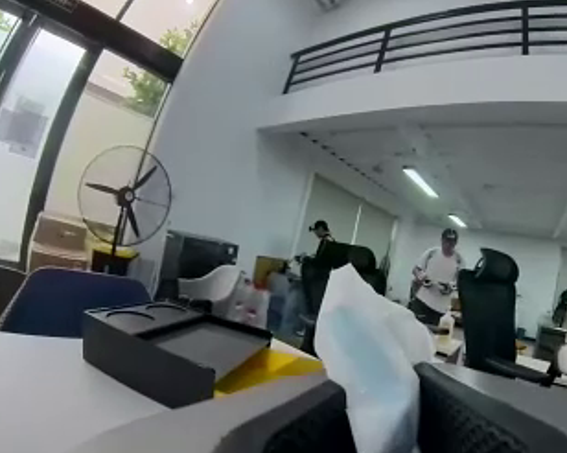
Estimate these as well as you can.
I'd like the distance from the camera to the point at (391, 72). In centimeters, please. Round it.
229
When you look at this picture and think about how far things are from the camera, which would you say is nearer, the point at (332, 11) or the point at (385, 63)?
point at (385, 63)
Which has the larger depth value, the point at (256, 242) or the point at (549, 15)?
point at (256, 242)
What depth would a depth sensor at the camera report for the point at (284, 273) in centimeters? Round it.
422
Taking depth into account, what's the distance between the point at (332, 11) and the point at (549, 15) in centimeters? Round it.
326
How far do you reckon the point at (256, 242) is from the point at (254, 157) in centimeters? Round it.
117
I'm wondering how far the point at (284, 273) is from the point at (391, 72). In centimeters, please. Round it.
305
